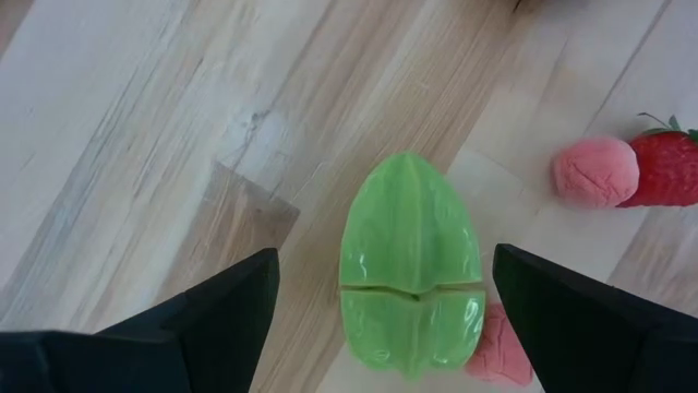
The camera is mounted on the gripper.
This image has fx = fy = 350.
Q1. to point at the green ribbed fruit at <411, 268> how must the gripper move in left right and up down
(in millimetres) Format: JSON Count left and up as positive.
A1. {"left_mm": -8, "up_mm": -2}

